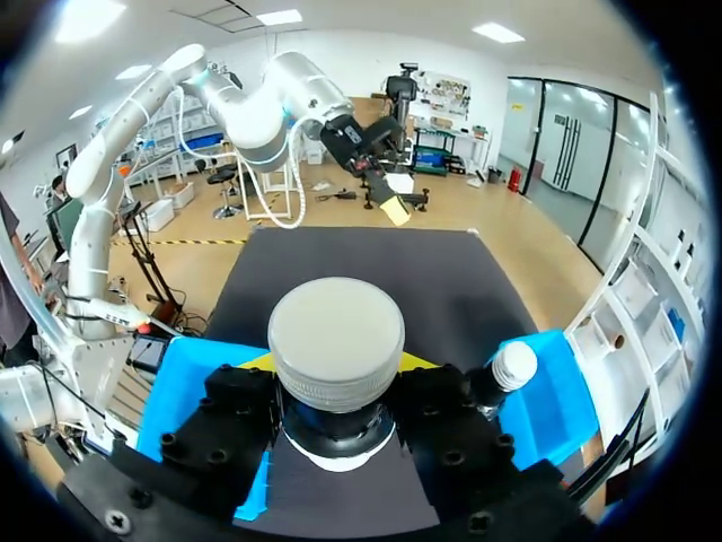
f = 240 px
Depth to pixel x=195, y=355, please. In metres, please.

0.30 metres.

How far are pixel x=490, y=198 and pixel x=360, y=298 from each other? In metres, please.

3.73 metres.

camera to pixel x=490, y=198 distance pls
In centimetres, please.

300 centimetres.

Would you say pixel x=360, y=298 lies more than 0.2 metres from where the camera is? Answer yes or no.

No.

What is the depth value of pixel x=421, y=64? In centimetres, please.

287 centimetres.

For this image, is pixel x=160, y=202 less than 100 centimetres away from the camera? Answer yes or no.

No.

